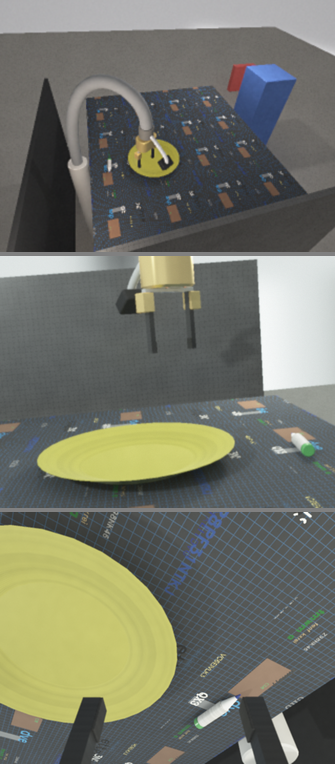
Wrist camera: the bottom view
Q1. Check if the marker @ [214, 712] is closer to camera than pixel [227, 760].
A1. yes

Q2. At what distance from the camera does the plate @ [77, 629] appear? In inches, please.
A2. Close to 10.0 in.

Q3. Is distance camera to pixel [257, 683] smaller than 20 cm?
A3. no

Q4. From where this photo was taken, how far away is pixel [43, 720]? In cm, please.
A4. I'd say 37.1 cm.

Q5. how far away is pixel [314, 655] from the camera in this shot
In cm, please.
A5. It's roughly 27.7 cm from the lens.

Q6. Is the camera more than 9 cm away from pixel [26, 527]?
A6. yes

